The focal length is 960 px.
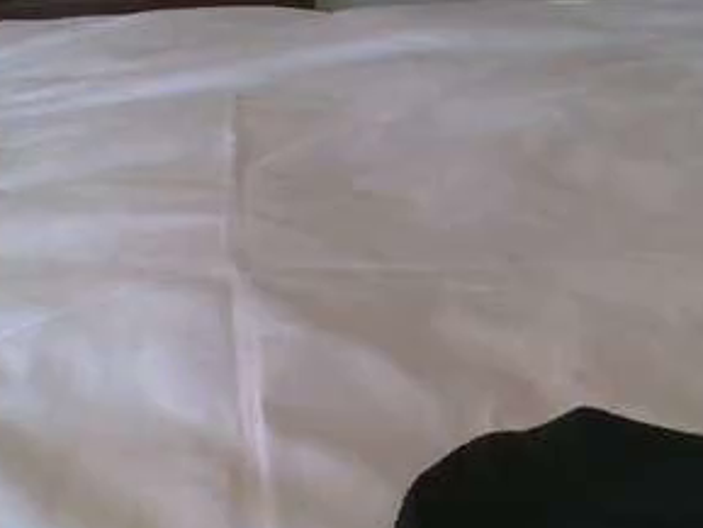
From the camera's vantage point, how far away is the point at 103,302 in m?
0.467

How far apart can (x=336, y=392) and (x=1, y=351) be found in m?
0.176

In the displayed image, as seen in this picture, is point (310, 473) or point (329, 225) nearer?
point (310, 473)

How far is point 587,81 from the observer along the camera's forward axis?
0.767 metres

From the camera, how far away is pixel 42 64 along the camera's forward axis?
0.959 m

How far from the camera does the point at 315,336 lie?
1.358ft

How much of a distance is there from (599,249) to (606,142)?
0.170 m

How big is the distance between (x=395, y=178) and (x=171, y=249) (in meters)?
0.157

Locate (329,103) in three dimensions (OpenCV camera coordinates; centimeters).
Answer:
(-1.7, -12.2, 75.4)

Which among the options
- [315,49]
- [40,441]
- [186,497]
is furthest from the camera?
[315,49]

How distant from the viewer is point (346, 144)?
66.0cm

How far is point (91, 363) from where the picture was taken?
41.9 centimetres

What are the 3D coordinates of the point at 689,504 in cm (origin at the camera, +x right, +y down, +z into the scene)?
(9.9, 7.1, 27.4)

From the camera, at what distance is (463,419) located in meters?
0.358

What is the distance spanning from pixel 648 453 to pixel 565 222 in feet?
0.874

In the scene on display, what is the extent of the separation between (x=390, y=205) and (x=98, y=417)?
239mm

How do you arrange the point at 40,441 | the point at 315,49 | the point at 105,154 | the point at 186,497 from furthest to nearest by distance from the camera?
the point at 315,49, the point at 105,154, the point at 40,441, the point at 186,497

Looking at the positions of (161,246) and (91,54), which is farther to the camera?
(91,54)

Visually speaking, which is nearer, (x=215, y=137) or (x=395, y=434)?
(x=395, y=434)

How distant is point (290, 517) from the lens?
0.304 m

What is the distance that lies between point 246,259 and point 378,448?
0.177m

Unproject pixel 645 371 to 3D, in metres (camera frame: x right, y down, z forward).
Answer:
(0.119, 0.044, 0.384)

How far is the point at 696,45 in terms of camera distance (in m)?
0.895
